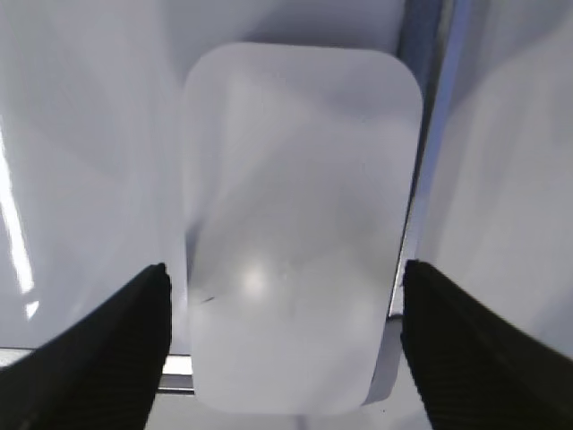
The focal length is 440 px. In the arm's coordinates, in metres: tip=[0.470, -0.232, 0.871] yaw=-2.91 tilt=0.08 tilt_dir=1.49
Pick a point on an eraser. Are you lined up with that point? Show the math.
Eraser: at (300, 225)
Spot straight below the gripper: (284, 273)
Error right in the image ~ 0.005 m
Error up in the image ~ 0.015 m
Image right, in the arm's axes = (cos(yaw), sin(yaw)) = (cos(-2.91), sin(-2.91)) = (-0.973, -0.230)
Image up, in the arm's axes = (-sin(yaw), cos(yaw)) = (0.230, -0.973)
Move = error right * image right + error up * image up = 0.005 * (-0.973, -0.230) + 0.015 * (0.230, -0.973) = (-0.001, -0.016) m
Goal = tip + move = (0.470, -0.232) + (-0.001, -0.016) = (0.469, -0.248) m
Length of the move = sqrt((-0.001)**2 + (-0.016)**2) = 0.016 m
Lined up (within 0.02 m)? 0.016 < 0.02, so yes
